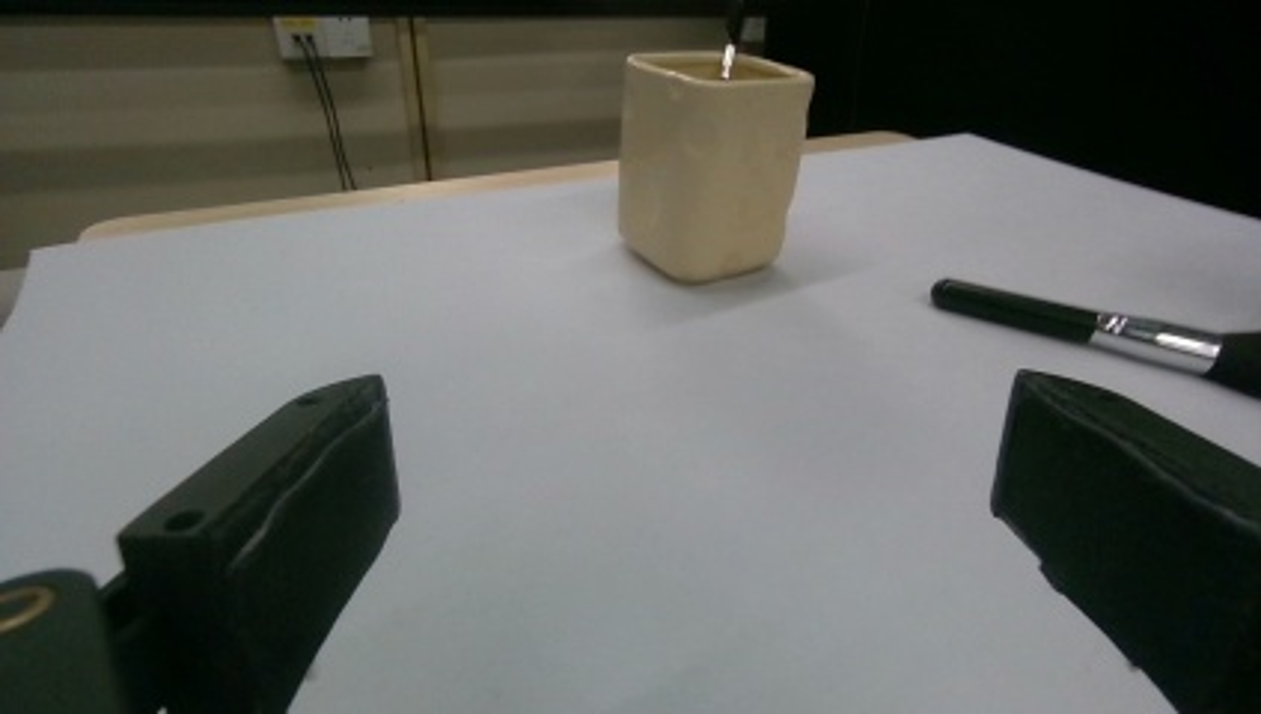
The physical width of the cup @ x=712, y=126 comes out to 9.6cm.
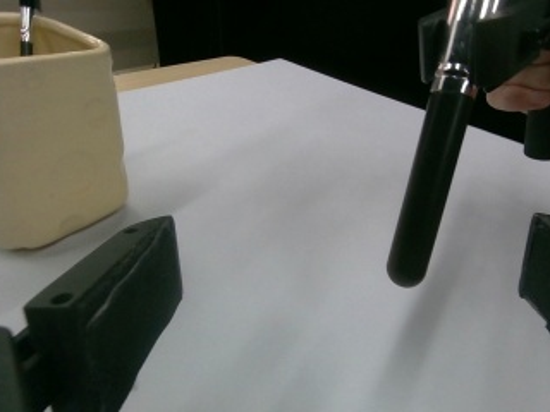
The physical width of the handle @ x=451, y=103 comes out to 1.5cm.
